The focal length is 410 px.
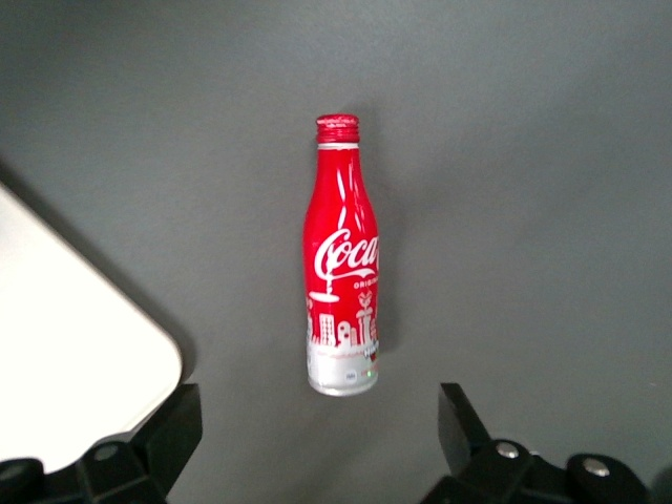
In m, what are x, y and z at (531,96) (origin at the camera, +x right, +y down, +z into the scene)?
(0.136, -0.111, 0.286)

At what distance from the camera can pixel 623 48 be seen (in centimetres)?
28.2

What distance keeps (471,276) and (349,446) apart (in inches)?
6.81

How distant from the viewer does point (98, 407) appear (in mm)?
315

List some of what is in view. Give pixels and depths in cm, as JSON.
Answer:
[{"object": "tray", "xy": [63, 326], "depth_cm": 30.1}, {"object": "coke bottle", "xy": [341, 275], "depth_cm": 25.4}]

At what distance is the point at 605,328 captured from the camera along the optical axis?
1.065 ft

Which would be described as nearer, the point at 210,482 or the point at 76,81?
the point at 76,81

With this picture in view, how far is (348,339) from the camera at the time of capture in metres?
0.266

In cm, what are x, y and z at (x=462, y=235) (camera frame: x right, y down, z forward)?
(9.1, -1.3, 30.4)

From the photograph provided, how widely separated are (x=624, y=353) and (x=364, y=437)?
22.5 centimetres

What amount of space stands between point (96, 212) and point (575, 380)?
0.397 m

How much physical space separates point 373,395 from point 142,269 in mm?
203

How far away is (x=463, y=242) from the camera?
305 mm

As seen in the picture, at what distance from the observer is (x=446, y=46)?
10.89 inches

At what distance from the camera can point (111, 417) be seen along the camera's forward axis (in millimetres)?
317

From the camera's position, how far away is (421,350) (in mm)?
321

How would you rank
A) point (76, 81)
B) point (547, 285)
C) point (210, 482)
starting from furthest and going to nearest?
point (210, 482) > point (547, 285) > point (76, 81)

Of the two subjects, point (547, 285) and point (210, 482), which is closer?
point (547, 285)
